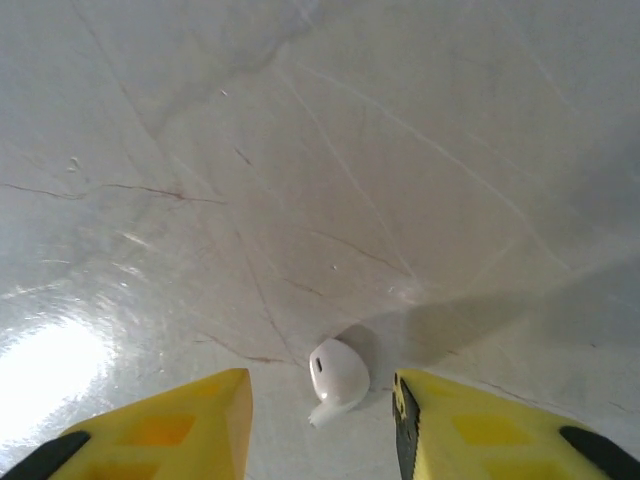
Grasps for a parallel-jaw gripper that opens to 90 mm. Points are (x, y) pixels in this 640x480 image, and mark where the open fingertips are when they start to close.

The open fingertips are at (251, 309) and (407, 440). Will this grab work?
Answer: Yes

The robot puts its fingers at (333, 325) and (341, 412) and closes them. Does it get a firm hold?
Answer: No

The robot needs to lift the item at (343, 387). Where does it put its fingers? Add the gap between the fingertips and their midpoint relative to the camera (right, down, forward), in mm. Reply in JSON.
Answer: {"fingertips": [[247, 315], [430, 431]], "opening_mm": 59, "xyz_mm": [6, 36, 107]}

